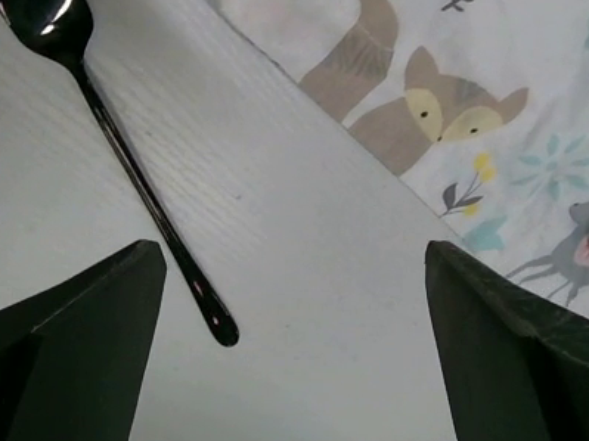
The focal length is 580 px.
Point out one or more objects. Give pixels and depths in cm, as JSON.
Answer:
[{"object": "fork", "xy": [73, 62], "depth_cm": 17.9}]

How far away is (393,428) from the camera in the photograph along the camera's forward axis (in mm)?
363

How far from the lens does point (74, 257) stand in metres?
0.228

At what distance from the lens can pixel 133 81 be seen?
0.623 feet

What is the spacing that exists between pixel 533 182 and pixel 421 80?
3.28 inches

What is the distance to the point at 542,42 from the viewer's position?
0.698 ft

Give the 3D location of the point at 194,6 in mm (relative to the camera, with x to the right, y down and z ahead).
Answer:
(-32, -67, 179)

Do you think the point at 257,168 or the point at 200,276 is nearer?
the point at 257,168

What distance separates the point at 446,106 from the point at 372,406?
19.4 centimetres

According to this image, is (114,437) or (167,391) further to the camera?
(167,391)

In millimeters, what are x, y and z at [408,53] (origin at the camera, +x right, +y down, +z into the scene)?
(41, -60, 205)

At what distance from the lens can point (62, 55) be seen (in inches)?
6.95

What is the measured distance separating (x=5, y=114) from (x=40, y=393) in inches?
5.04

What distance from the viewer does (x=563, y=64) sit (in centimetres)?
22.1

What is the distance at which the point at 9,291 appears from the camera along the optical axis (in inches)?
9.10

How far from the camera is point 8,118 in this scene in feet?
0.618

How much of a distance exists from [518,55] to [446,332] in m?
0.131

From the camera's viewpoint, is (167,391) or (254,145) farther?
(167,391)
